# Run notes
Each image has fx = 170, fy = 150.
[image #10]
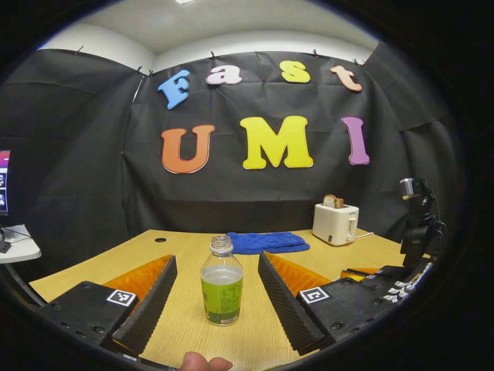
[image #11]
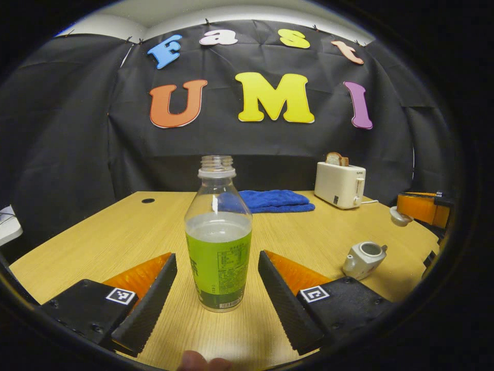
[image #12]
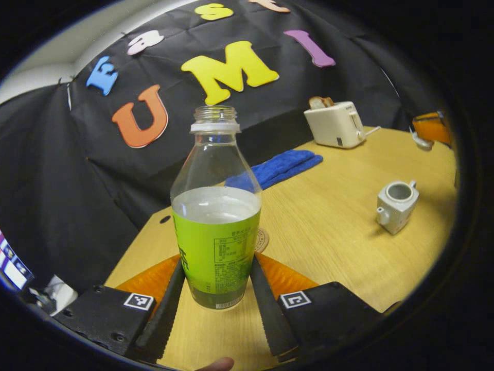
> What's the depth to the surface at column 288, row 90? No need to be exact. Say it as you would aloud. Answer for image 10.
seventy-six centimetres
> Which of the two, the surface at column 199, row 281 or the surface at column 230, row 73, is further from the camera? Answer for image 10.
the surface at column 230, row 73
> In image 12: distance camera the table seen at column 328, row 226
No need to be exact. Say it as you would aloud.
twenty-three centimetres
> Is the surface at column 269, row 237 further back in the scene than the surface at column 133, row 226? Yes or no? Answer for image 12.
no
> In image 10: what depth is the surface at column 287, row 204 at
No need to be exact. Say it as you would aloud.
seventy-one centimetres
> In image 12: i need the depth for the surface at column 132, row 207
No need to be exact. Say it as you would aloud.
seventy centimetres
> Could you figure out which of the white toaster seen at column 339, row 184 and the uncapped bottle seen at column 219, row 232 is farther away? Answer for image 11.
the white toaster
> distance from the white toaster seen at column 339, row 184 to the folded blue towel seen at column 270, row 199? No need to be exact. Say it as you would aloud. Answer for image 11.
twenty-five centimetres
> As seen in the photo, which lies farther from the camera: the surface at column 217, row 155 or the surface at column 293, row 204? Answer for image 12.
the surface at column 293, row 204
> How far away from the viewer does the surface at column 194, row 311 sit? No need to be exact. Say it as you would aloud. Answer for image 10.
twenty-one centimetres
